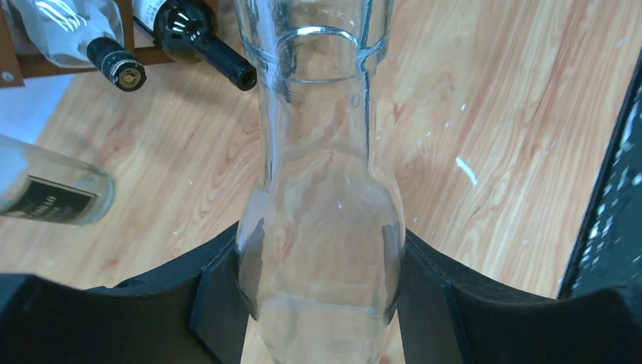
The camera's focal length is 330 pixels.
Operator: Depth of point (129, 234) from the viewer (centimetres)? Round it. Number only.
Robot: 42
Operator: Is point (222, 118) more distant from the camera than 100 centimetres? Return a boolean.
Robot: false
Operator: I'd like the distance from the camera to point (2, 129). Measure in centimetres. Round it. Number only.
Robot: 48
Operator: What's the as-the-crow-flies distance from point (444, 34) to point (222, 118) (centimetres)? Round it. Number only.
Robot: 29
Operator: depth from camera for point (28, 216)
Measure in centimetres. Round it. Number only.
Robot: 36
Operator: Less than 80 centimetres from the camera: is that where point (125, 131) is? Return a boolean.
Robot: true
